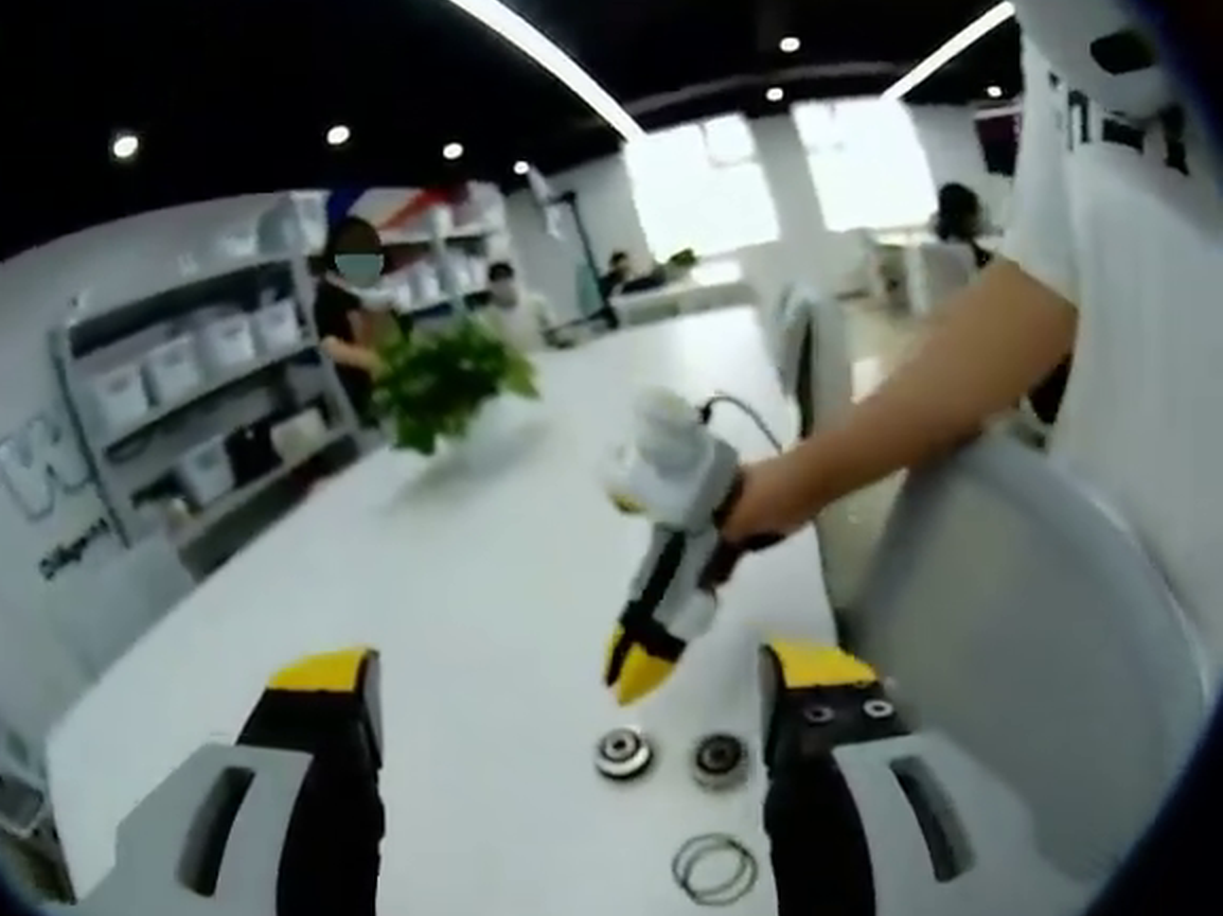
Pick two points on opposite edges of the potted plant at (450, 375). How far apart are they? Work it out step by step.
Real size ≈ 28.9 cm
Opposite edges: (377, 412), (510, 346)
Apparent size = √((510 − 377)² + (412 − 346)²) = 148 px
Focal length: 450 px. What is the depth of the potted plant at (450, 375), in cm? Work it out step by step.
Distance = focal length × real size / apparent size = 450 × 28.9 / 148 = 87.9 cm
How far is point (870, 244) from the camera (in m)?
3.580
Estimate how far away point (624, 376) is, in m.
1.221
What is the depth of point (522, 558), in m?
0.560
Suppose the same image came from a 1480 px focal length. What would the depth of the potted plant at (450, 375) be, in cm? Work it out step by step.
Distance = focal length × real size / apparent size = 1480 × 28.9 / 148 = 289.0 cm
